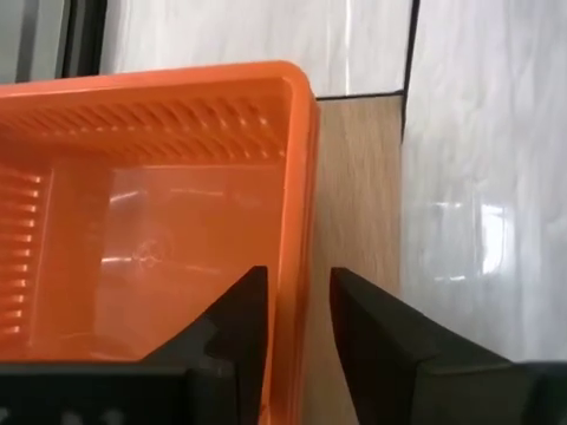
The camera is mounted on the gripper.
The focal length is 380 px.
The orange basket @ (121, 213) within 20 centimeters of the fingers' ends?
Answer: yep
